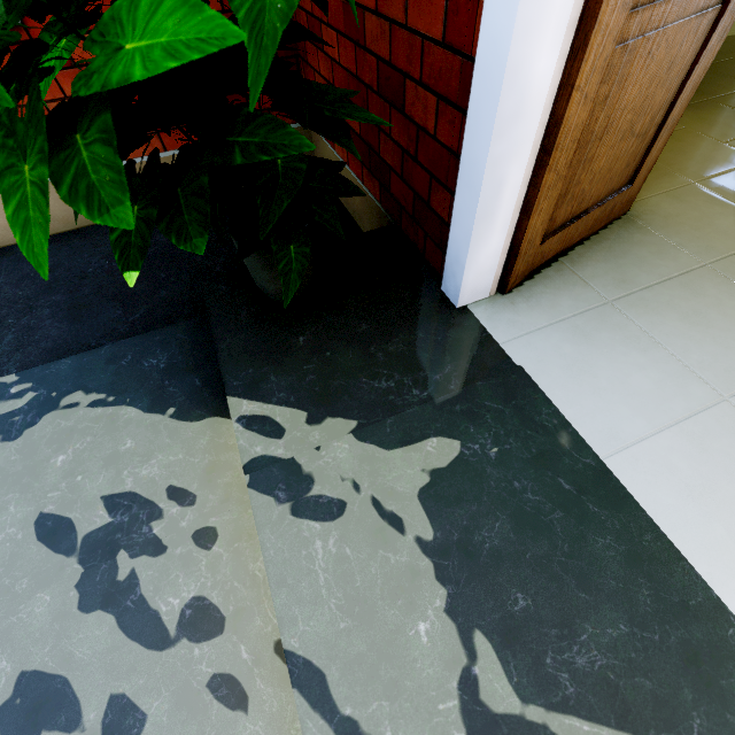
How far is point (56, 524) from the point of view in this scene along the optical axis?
4.12 ft

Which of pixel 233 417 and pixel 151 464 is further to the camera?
pixel 151 464

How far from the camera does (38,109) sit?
0.64m

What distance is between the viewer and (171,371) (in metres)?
1.62

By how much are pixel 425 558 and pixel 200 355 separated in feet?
4.21

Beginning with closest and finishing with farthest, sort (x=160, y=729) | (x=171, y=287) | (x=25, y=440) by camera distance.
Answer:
(x=160, y=729), (x=25, y=440), (x=171, y=287)

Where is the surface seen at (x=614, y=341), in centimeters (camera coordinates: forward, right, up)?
(135, 91, 10)

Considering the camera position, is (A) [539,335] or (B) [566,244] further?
(B) [566,244]

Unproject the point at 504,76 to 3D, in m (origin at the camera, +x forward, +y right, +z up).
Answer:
(0.88, 0.33, 0.70)

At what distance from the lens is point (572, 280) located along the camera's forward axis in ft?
5.11

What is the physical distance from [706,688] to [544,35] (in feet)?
4.89

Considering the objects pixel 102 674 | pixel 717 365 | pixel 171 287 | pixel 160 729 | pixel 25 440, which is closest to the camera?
pixel 160 729

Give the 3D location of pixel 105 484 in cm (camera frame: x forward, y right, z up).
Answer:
(133, -95, -42)

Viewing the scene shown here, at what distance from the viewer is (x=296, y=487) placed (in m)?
1.09

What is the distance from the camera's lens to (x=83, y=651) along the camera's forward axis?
1.04 meters

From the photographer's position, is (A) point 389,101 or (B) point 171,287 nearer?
(A) point 389,101

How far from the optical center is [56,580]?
1.15 metres

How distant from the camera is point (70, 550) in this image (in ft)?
3.95

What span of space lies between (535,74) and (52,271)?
2.82 m

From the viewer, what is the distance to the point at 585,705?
783mm

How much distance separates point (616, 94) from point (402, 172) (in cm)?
78

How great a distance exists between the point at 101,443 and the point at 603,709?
172 centimetres

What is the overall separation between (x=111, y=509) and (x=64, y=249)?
6.89ft
